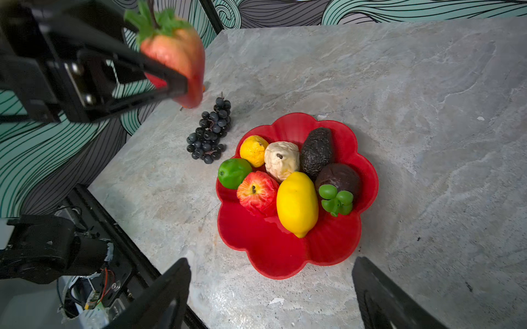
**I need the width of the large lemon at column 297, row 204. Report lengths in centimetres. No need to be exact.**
6 centimetres

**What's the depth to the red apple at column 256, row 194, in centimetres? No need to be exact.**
28 centimetres

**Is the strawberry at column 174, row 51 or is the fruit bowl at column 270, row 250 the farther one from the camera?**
The fruit bowl

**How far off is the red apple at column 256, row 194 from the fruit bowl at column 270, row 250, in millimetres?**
80 millimetres

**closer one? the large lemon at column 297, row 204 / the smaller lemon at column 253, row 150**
The large lemon

